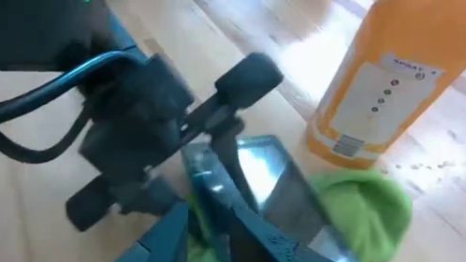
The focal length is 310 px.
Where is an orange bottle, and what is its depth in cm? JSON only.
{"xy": [419, 41], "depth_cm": 19.8}
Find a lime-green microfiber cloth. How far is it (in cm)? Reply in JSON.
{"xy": [366, 201], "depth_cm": 27.7}
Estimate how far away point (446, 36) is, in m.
0.190
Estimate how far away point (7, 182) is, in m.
0.309
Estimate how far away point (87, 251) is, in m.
0.273
